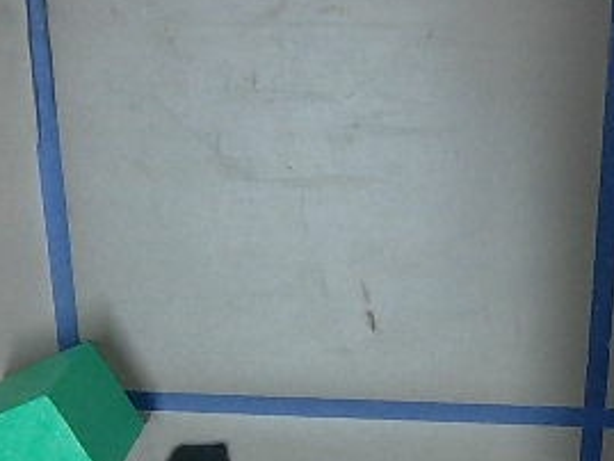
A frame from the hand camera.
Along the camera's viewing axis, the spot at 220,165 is 46.7 cm out.
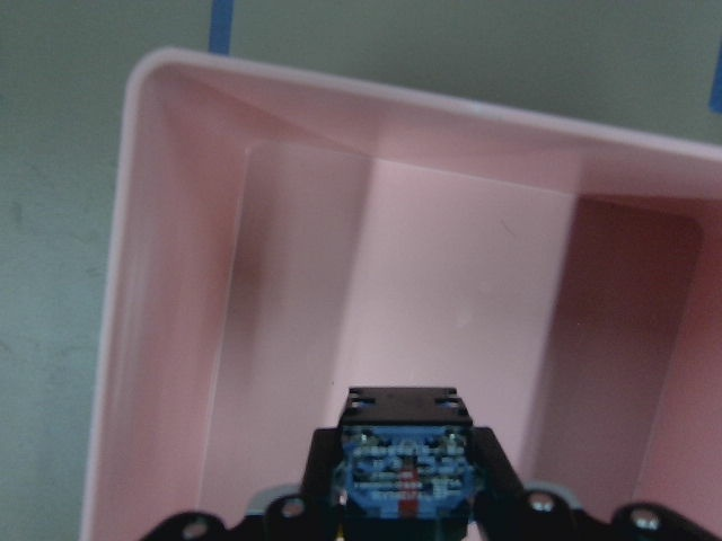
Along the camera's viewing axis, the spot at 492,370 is 25.7 cm out.
